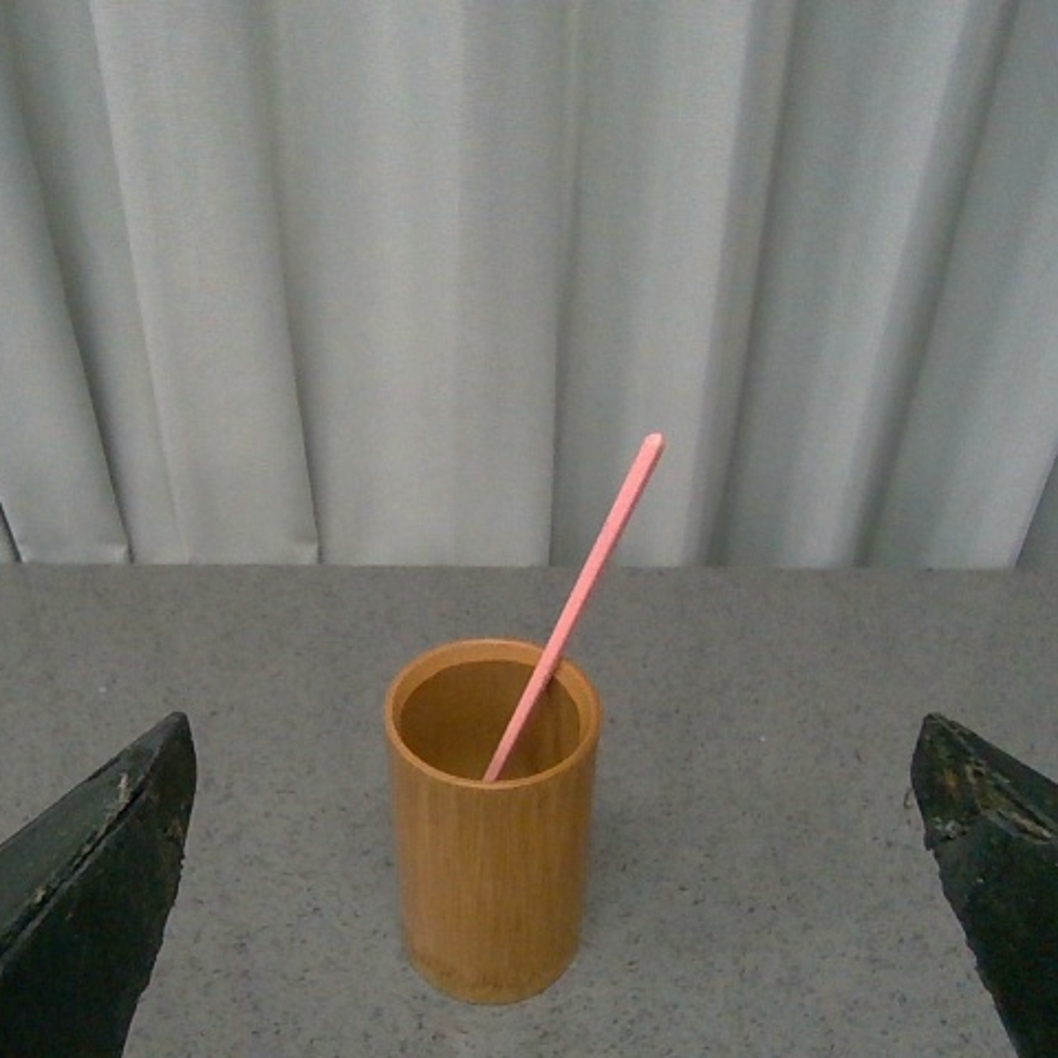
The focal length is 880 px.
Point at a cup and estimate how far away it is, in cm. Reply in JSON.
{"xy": [490, 854], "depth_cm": 30.9}
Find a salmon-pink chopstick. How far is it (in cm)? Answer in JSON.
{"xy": [651, 450], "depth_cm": 32.5}
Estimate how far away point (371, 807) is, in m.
0.447
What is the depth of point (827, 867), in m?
0.415
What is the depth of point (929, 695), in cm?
51.8
